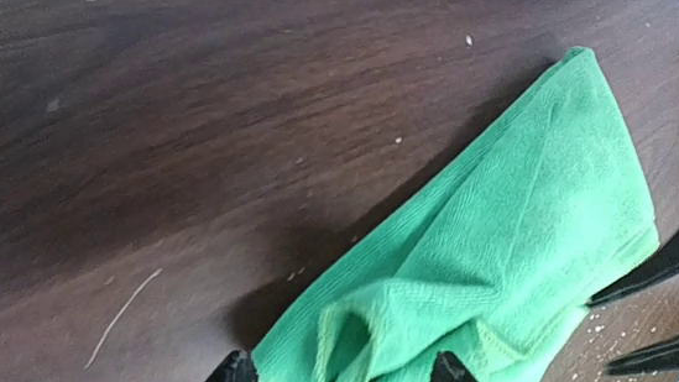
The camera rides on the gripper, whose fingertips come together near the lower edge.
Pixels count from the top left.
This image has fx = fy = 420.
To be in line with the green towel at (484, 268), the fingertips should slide 6.6 cm to the right.
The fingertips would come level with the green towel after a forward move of 8.0 cm.
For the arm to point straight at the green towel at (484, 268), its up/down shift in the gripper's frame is 3.3 cm down.
